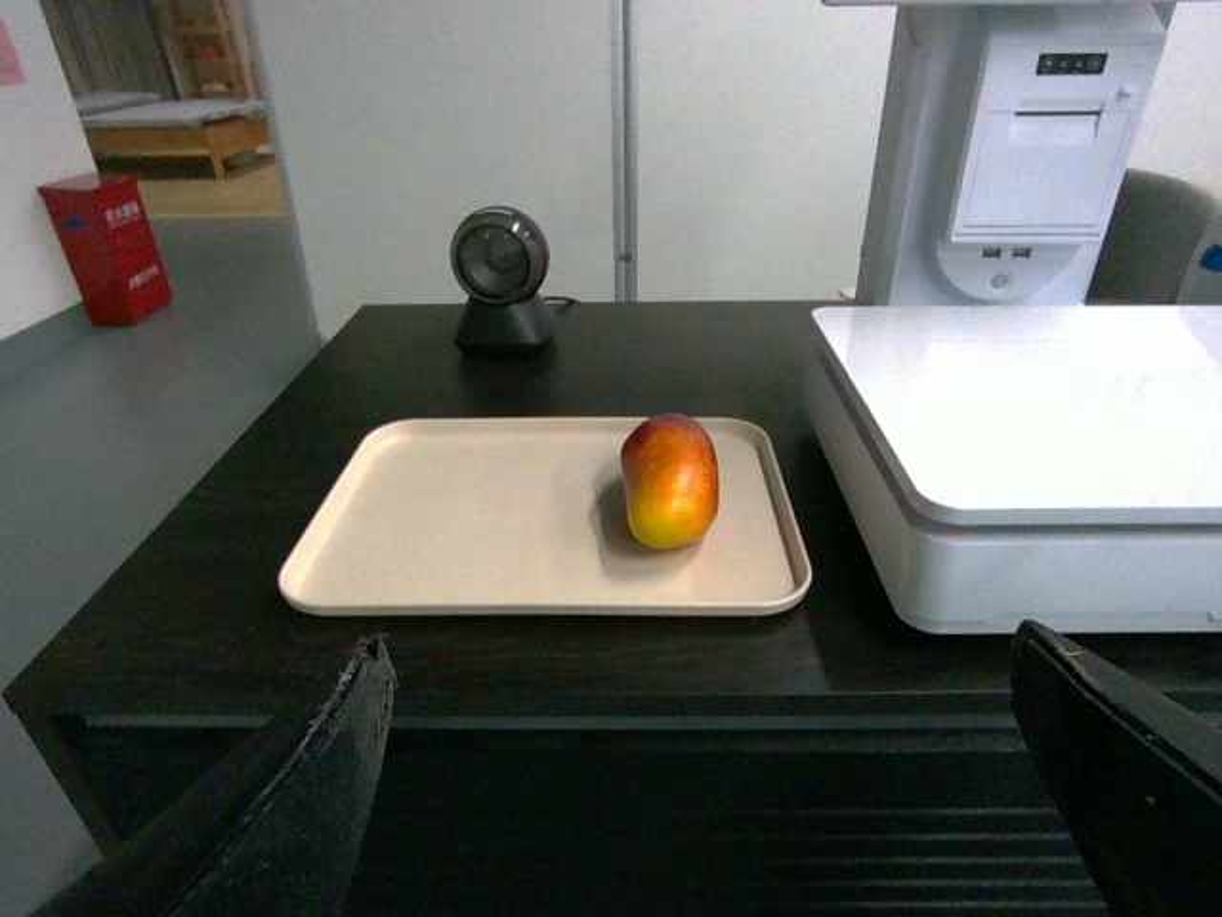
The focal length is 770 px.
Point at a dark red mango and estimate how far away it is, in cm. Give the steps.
Pixel: (669, 480)
Endpoints: (622, 487), (719, 478)
Apparent size = sqrt((719 - 622)**2 + (487 - 478)**2) = 97 px
Real size ~ 5.8 cm
Depth = focal length * real size / apparent size = 770 * 5.8 / 97 = 46.0 cm
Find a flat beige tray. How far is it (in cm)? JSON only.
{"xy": [480, 518], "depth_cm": 49.9}
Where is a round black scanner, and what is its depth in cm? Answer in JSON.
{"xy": [501, 281], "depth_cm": 72.2}
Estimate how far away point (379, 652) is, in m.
0.103
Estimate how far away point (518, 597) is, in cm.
43.4
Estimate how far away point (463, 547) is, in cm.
47.3
